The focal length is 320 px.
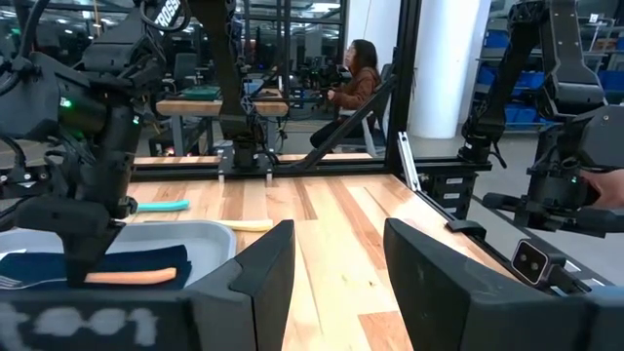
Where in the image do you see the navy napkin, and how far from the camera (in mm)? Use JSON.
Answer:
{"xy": [146, 262], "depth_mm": 411}

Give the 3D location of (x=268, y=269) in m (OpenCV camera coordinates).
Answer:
(-0.010, 0.020, 0.069)

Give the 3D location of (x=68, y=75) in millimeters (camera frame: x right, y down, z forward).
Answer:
(-224, -94, 285)

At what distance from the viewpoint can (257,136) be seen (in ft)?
2.312

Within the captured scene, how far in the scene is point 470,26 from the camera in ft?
11.106

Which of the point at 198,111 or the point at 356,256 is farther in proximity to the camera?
the point at 198,111

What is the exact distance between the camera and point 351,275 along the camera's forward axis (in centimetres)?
42.0

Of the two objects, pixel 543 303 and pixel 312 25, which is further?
pixel 312 25

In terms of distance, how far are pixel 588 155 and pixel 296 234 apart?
0.395 meters

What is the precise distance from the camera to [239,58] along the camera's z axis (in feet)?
1.943

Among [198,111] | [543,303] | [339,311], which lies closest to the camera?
[543,303]

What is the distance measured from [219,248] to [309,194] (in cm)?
25.1

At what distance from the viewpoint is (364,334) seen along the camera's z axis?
0.330 metres

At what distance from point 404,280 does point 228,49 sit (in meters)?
0.563

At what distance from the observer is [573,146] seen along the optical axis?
1.266 ft

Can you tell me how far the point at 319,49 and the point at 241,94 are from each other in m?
3.492

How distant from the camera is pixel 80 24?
3.578 metres

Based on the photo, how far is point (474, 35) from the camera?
3.615m
